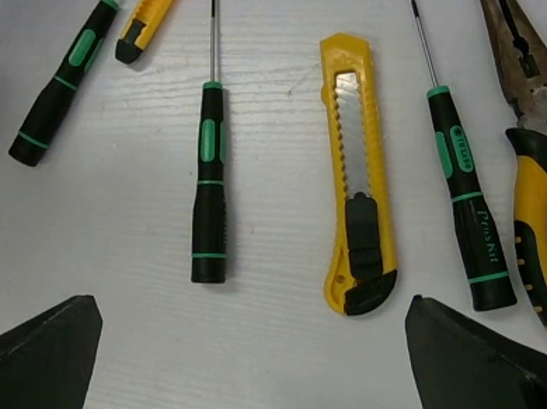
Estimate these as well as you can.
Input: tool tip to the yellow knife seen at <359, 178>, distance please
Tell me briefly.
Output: 11.9 cm from the fingertips.
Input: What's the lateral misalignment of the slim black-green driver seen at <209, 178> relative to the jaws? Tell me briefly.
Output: 1.9 cm left, approximately.
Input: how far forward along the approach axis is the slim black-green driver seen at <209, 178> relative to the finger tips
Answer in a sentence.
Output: It's 10.7 cm.
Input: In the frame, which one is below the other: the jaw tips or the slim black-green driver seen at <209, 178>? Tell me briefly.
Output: In the frame, the jaw tips are below the slim black-green driver seen at <209, 178>.
